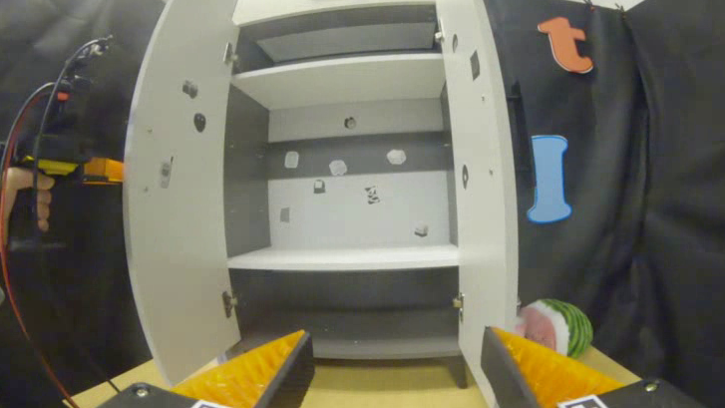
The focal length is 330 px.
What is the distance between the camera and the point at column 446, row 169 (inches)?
About 32.5 inches.

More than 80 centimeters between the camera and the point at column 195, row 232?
Nope.

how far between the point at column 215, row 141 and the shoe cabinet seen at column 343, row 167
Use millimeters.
About 380 millimeters.

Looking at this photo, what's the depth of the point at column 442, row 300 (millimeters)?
About 863 millimeters.

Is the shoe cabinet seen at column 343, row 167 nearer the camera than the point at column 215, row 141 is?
Nope.

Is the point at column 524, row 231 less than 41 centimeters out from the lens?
Nope.

